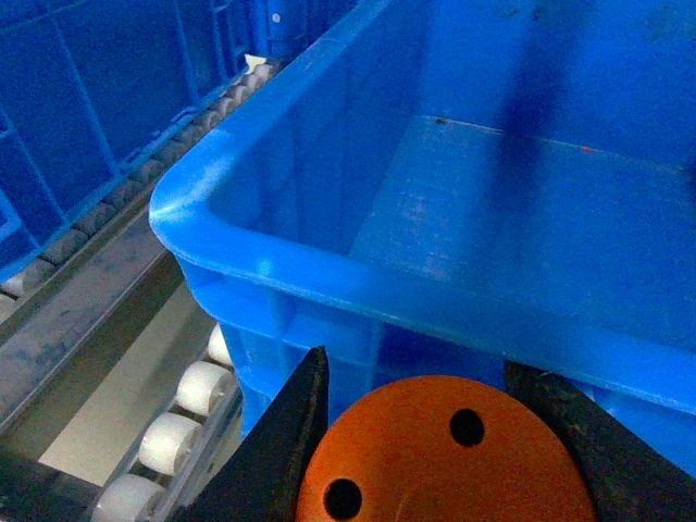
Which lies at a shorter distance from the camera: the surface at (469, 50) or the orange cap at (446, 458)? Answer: The orange cap at (446, 458)
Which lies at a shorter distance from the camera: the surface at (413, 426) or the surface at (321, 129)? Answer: The surface at (413, 426)
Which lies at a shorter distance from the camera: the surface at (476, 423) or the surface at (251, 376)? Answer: The surface at (476, 423)
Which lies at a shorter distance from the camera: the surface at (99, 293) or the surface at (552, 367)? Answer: The surface at (552, 367)
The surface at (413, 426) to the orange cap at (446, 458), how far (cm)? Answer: 0.7 centimeters
